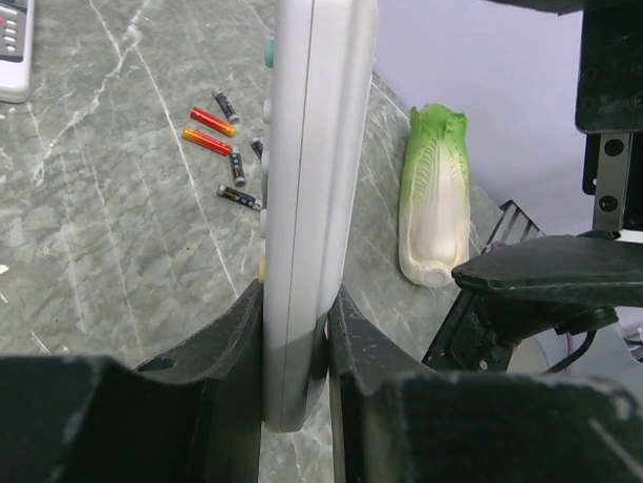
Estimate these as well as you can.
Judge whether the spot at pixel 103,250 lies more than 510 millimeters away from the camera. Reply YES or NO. NO
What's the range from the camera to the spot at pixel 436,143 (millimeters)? 498 millimeters
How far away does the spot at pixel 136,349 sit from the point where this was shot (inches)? 10.1 inches
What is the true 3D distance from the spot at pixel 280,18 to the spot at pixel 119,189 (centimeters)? 27.9 centimeters
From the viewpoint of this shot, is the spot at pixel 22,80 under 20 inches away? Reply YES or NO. YES
